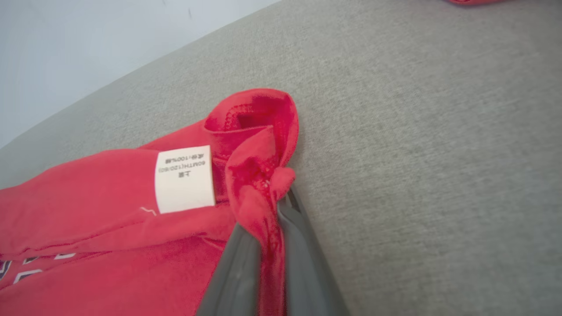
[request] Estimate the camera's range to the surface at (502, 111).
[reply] Approx. 4.0 inches.
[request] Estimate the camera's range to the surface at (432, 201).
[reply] Approx. 3.6 inches.
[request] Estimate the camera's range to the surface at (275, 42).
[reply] Approx. 7.9 inches.
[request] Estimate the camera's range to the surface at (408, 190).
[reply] Approx. 3.8 inches.
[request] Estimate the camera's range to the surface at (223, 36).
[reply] Approx. 10.4 inches.
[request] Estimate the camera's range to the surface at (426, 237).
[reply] Approx. 3.4 inches.
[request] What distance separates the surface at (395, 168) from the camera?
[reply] Approx. 4.1 inches.
